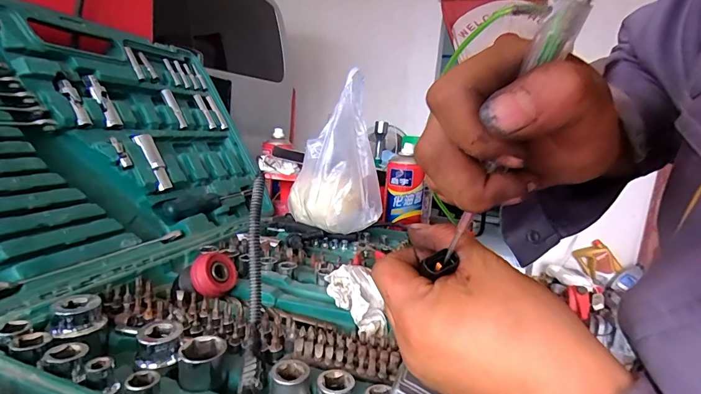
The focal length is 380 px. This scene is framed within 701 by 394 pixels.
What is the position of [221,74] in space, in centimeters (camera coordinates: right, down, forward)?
(-67.6, -64.0, 200.5)

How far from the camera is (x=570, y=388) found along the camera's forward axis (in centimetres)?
16.9

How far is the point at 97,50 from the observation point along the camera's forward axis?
48.6 cm

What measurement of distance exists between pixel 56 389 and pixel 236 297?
16.4 centimetres

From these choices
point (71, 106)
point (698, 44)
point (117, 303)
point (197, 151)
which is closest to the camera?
point (698, 44)

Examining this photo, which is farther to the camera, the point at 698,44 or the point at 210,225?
the point at 210,225

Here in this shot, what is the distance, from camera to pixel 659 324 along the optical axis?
181mm

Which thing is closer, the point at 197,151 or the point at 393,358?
the point at 393,358

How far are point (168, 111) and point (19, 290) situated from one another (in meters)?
0.321

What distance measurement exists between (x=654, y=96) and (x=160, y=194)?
521mm

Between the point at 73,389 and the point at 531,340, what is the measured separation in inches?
9.67

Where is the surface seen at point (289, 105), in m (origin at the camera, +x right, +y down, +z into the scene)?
(-0.423, -0.636, 2.672)

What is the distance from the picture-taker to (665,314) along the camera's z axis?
0.593 ft

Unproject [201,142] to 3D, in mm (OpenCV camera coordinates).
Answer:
(-240, -89, 616)

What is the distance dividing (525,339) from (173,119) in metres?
0.549

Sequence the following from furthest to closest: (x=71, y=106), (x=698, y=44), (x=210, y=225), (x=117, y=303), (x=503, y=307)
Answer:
(x=210, y=225) → (x=71, y=106) → (x=117, y=303) → (x=698, y=44) → (x=503, y=307)

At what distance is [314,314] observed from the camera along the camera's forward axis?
1.197 feet

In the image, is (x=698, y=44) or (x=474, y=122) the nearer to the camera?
(x=474, y=122)

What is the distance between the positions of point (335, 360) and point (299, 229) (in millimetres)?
317

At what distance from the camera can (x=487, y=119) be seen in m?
0.150

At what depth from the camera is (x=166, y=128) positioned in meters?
0.547

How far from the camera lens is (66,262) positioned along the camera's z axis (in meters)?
0.358

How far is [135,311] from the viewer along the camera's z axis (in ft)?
1.094
